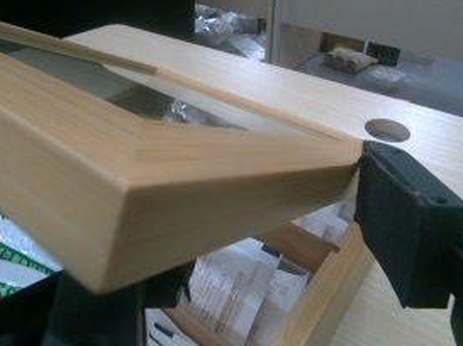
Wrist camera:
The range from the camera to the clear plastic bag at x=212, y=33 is 2250 mm.
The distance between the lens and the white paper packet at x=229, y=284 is 179 mm.
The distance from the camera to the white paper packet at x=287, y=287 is 193 mm.
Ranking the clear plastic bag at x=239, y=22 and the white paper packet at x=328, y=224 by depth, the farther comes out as the clear plastic bag.
